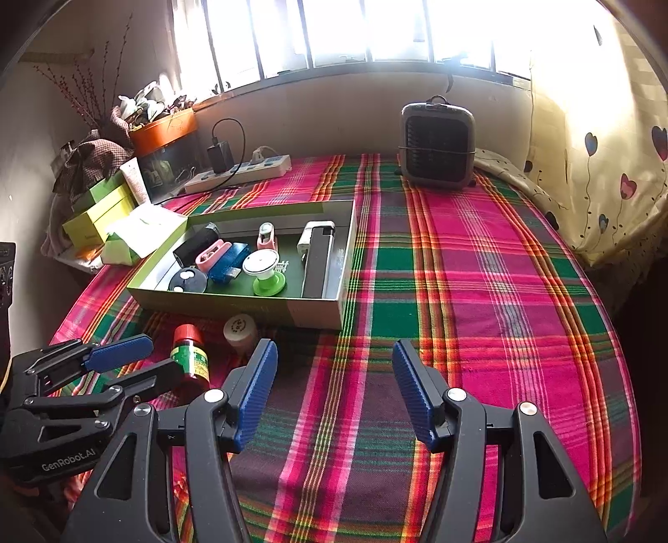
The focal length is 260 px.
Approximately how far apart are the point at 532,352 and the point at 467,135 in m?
0.301

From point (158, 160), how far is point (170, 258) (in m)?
0.471

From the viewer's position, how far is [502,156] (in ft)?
1.434

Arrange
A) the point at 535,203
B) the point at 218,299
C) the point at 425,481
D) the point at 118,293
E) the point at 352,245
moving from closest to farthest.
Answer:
the point at 425,481 < the point at 218,299 < the point at 352,245 < the point at 118,293 < the point at 535,203

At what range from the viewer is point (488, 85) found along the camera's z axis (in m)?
0.355

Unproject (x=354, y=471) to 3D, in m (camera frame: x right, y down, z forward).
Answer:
(0.013, 0.113, 0.121)

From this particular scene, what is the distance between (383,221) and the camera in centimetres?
30.7

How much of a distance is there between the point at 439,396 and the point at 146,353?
0.639ft

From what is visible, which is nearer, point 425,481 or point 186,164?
point 425,481

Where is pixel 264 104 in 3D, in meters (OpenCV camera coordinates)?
(-0.176, -0.456, 0.537)

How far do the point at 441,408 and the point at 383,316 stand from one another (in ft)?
0.442

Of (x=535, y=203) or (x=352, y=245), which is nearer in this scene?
(x=352, y=245)

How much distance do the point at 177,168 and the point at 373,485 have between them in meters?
0.816

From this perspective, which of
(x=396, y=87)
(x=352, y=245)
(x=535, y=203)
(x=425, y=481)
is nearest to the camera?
(x=425, y=481)

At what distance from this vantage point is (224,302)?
19.7cm

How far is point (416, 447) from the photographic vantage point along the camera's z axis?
12.6cm

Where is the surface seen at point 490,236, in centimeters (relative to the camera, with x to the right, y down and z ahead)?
(18.8, -5.2, 26.3)

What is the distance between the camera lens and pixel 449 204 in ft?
1.073

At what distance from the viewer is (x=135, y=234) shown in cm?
32.1

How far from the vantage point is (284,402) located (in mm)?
161

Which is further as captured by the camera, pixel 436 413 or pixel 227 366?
pixel 227 366

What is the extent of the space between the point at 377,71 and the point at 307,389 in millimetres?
604

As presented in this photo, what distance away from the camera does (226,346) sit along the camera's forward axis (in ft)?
0.658
